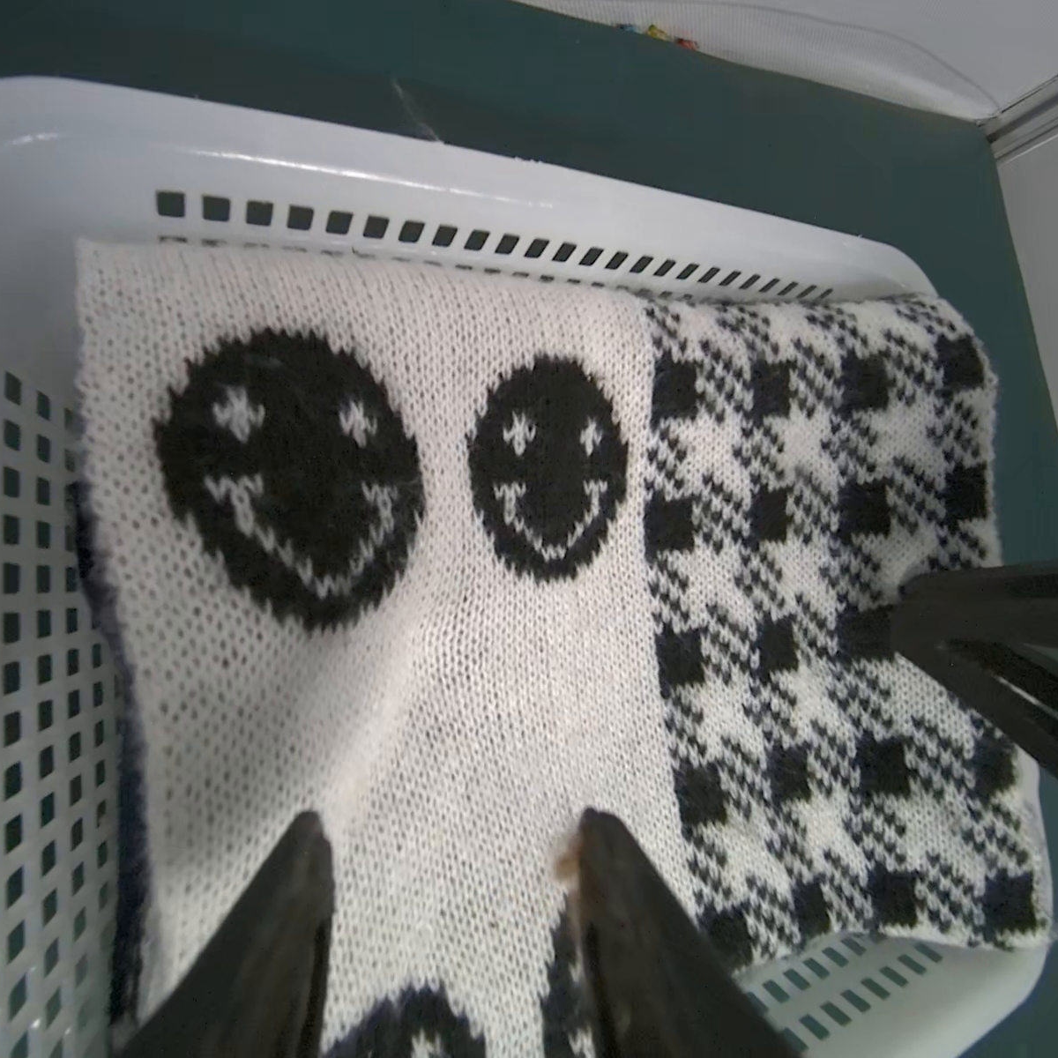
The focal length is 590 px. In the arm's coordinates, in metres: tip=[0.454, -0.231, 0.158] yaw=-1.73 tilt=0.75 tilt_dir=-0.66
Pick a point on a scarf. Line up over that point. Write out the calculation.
Scarf: at (402, 687)
Going straight down, the gripper lands at: (373, 776)
Error right in the picture ≈ 0.009 m
Error up in the picture ≈ 0.020 m
Picture right, in the arm's axes = (cos(yaw), sin(yaw)) = (cos(-1.73), sin(-1.73)) = (-0.159, -0.987)
Picture up, in the arm's axes = (-sin(yaw), cos(yaw)) = (0.987, -0.159)
Move = error right × picture right + error up × picture up = 0.009 × (-0.159, -0.987) + 0.020 × (0.987, -0.159) = (0.018, -0.012) m
New position = tip + move = (0.454, -0.231) + (0.018, -0.012) = (0.472, -0.243) m
Length of the move = √(0.018² + (-0.012)²) = 0.022 m
Lined up to begin with (within 0.02 m)? 0.022 ≥ 0.02, so no
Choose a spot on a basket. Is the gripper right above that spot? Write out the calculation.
Basket: at (33, 118)
Going straight down, the gripper lands at: (373, 776)
Error right in the picture ≈ -0.079 m
Error up in the picture ≈ 0.132 m
Picture right, in the arm's axes = (cos(yaw), sin(yaw)) = (cos(-1.73), sin(-1.73)) = (-0.159, -0.987)
Picture up, in the arm's axes = (-sin(yaw), cos(yaw)) = (0.987, -0.159)
Move = error right × picture right + error up × picture up = -0.079 × (-0.159, -0.987) + 0.132 × (0.987, -0.159) = (0.143, 0.057) m
New position = tip + move = (0.454, -0.231) + (0.143, 0.057) = (0.597, -0.174) m
Length of the move = √(0.143² + 0.057²) = 0.154 m
Lined up (within 0.02 m)? 0.154 ≥ 0.02, so no
